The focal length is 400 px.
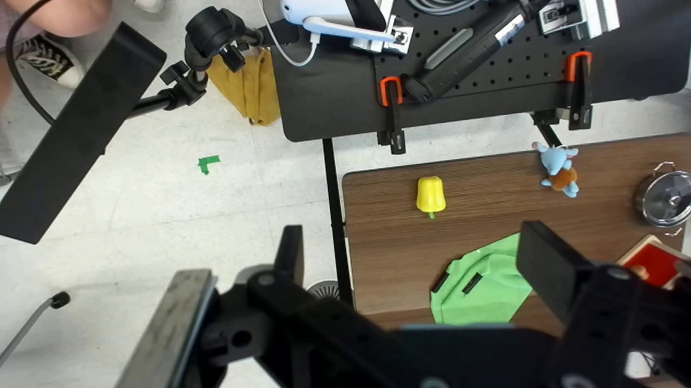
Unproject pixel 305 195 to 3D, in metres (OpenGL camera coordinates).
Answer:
(-0.145, -0.001, -1.361)

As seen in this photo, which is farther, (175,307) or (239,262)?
(239,262)

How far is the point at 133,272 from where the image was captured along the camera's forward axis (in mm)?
1410

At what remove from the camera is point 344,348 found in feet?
0.264

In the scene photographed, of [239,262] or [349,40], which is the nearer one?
[349,40]

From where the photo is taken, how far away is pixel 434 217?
718 millimetres

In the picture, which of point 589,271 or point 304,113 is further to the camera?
point 304,113

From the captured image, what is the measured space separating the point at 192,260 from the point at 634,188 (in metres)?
1.294

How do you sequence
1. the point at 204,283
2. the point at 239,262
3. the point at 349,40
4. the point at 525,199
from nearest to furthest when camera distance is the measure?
the point at 204,283, the point at 349,40, the point at 525,199, the point at 239,262

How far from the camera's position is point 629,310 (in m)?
0.093

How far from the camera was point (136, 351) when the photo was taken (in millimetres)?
85

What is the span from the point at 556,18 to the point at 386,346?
0.578 meters

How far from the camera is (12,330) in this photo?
1448 mm

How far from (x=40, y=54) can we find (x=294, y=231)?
1245 millimetres

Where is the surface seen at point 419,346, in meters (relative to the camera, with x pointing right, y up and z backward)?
(0.015, -0.032, -0.084)

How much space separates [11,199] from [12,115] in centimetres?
111.0

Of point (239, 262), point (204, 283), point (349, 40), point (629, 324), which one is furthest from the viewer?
point (239, 262)

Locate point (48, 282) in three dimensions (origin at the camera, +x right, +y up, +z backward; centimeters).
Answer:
(-105.3, -30.6, -139.9)

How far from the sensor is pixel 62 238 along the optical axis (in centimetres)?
135.3

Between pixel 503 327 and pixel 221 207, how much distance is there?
1341mm

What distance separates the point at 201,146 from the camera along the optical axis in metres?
1.287

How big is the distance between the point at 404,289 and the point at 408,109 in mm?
361

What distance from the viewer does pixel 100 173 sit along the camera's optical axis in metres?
1.294
